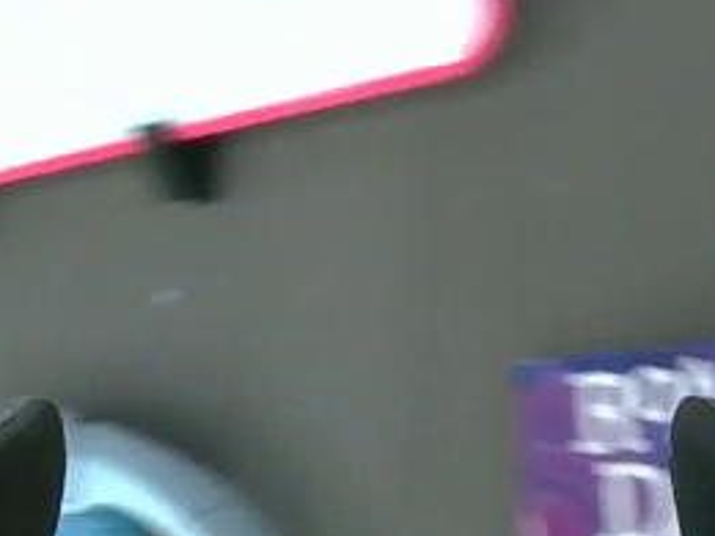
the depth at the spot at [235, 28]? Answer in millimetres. I'd say 379mm.
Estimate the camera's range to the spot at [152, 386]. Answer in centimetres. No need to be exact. Roughly 43cm from the viewpoint.
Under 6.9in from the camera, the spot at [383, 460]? No
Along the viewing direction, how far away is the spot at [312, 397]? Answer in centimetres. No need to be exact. The camera is 39cm from the spot at [312, 397].
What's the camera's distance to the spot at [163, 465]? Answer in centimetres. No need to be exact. Estimated at 36cm.
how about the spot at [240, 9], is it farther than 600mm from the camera No
